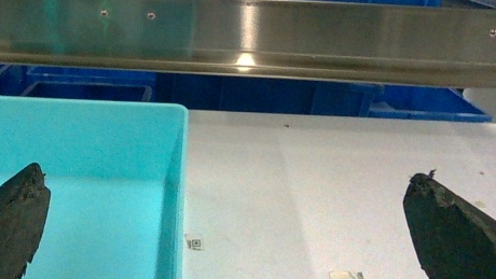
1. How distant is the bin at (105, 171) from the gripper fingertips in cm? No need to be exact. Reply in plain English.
approx 39 cm
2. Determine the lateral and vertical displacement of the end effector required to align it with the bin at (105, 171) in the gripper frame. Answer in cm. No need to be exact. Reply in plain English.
Move the gripper 10 cm left and 25 cm down.
